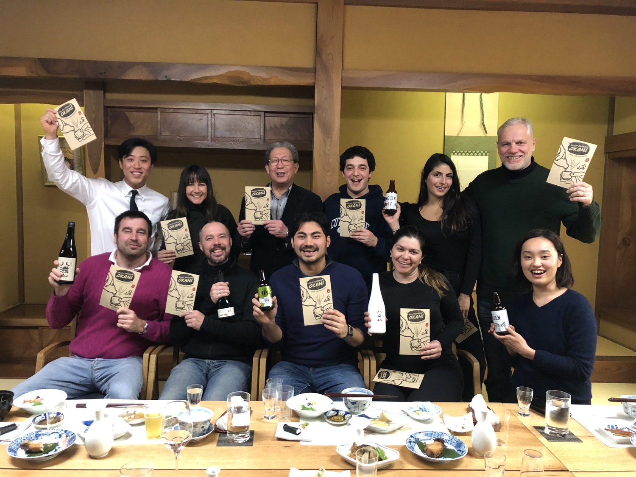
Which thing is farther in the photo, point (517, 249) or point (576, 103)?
point (576, 103)

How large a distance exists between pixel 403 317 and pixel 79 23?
324 centimetres

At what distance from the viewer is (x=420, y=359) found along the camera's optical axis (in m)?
2.60

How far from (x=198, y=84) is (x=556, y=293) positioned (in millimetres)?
3457

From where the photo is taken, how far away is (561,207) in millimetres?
2863

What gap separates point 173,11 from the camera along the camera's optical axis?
11.9 ft

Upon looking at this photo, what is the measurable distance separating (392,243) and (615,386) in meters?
2.84

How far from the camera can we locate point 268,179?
189 inches

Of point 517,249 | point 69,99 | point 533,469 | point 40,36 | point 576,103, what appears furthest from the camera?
point 576,103

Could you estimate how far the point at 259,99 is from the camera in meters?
4.41

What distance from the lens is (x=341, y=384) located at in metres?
2.46

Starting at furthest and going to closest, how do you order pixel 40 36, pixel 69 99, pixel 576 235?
pixel 69 99, pixel 40 36, pixel 576 235

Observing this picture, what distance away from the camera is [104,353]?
2.66m

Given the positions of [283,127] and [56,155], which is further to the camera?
[283,127]

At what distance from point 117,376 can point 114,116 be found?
8.35 ft

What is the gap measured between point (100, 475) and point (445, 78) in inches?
131

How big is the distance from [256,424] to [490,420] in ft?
2.67

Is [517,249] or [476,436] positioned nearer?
[476,436]

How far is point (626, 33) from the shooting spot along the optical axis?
3.69m

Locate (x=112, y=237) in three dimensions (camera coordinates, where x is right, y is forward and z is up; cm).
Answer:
(-136, 318, 1)

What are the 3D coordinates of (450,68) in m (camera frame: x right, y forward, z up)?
(1.01, 3.66, 1.30)

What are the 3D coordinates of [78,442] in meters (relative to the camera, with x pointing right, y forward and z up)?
(-0.79, 1.58, -0.68)

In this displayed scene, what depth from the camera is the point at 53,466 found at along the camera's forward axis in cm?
145
